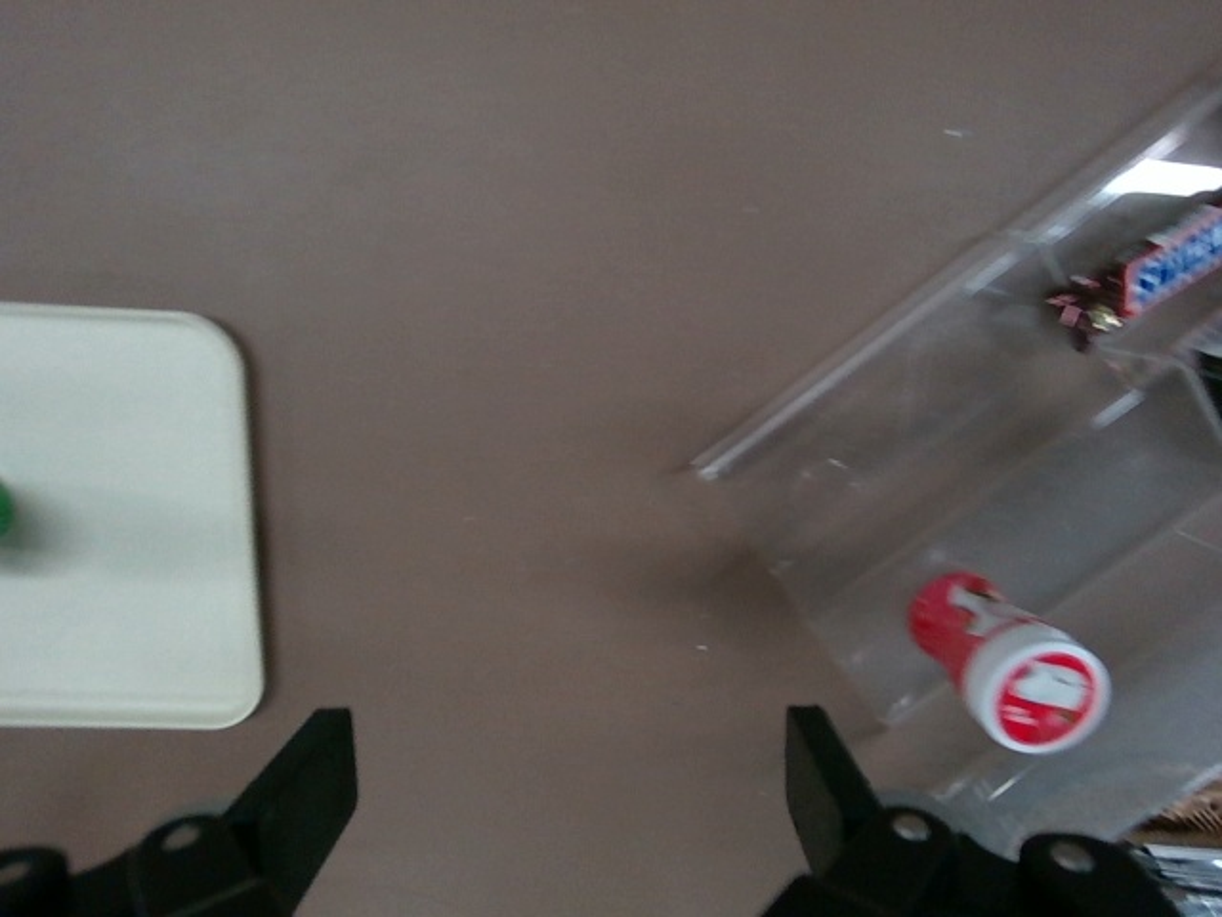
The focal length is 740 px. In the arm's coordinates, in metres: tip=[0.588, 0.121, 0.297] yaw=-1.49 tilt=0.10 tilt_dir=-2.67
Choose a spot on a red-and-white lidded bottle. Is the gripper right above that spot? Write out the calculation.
Red-and-white lidded bottle: pixel (1007, 663)
Spot straight below the gripper: (586, 438)
Error right in the image ≈ 0.176 m
Error up in the image ≈ -0.068 m
Image right, in the arm's axes = (cos(yaw), sin(yaw)) = (cos(-1.49), sin(-1.49)) = (0.081, -0.997)
Image up, in the arm's axes = (-sin(yaw), cos(yaw)) = (0.997, 0.081)
Move = error right × image right + error up × image up = 0.176 × (0.081, -0.997) + (-0.068) × (0.997, 0.081) = (-0.054, -0.181) m
Goal = tip + move = (0.588, 0.121) + (-0.054, -0.181) = (0.534, -0.060) m
Distance to move = √((-0.054)² + (-0.181)²) = 0.189 m
Lined up (within 0.02 m)? 0.189 ≥ 0.02, so no
